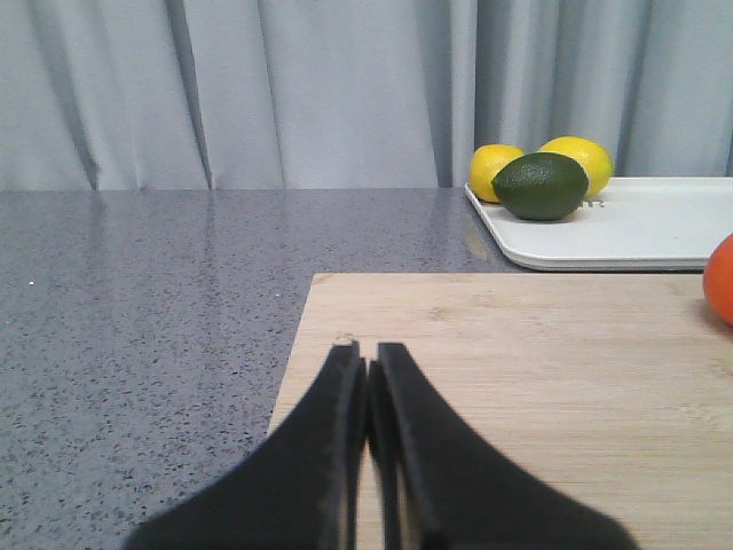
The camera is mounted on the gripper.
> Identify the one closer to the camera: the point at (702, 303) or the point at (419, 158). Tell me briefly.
Closer: the point at (702, 303)
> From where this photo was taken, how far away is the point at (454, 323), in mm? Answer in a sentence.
I'd say 318 mm.
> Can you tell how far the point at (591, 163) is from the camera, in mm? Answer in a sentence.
That's 579 mm.
